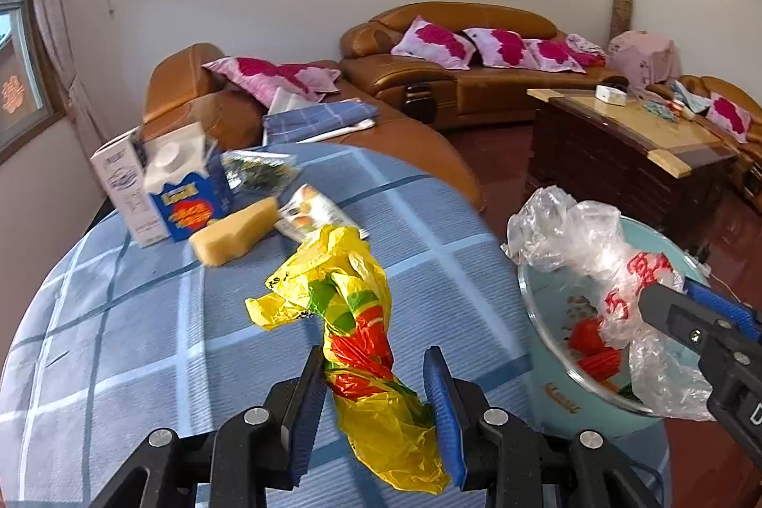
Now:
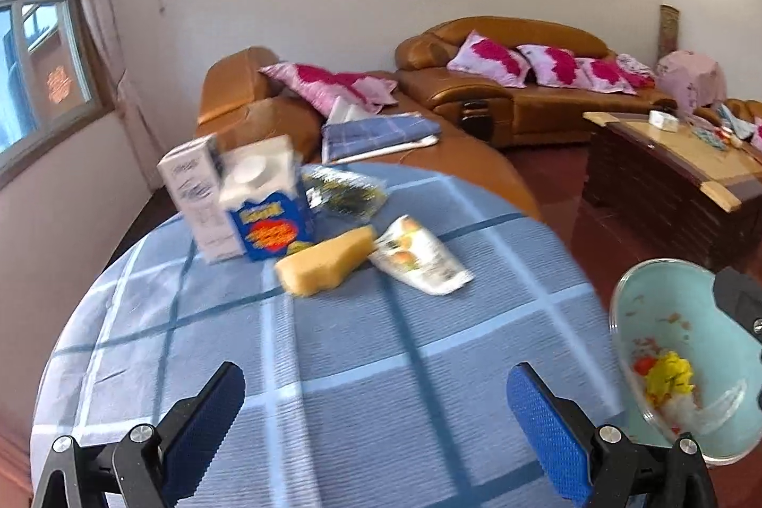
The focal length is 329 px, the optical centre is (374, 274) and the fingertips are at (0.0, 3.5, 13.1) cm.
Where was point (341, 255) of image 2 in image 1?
[246, 224]
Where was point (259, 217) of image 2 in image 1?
[178, 199]
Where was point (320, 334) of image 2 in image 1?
[227, 297]
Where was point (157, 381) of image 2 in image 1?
[94, 356]
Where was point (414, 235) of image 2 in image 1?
[313, 201]
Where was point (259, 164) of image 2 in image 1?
[175, 149]
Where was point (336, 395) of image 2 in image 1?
[236, 350]
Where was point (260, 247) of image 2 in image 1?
[182, 227]
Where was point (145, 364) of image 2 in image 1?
[84, 343]
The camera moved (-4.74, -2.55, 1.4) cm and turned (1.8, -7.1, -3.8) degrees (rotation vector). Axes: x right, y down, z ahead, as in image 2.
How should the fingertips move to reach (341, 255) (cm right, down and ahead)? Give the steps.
In image 1: (246, 224)
Lens distortion: too large to triangulate
Estimated depth ~ 26.3 cm
Right of the camera = (x - centre x) * depth / focal length = (341 - 374) * 26.3 / 329 = -2.6 cm
Down from the camera = (y - centre y) * depth / focal length = (255 - 274) * 26.3 / 329 = -1.5 cm
Offset = (right, down, depth) - fingertips = (-2.6, -1.5, 26.3) - (0.0, 3.5, 13.1) = (-2.6, -5.0, 13.2) cm
Between the fingers? no
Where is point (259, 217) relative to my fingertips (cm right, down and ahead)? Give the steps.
In image 1: (178, 199)
Lens distortion: too large to triangulate
Estimated depth ~ 29.1 cm
Right of the camera ~ -10.8 cm
Down from the camera ~ -5.3 cm
Offset = (right, down, depth) - fingertips = (-10.8, -5.3, 29.1) - (0.0, 3.5, 13.1) = (-10.8, -8.8, 16.0) cm
Between the fingers? no
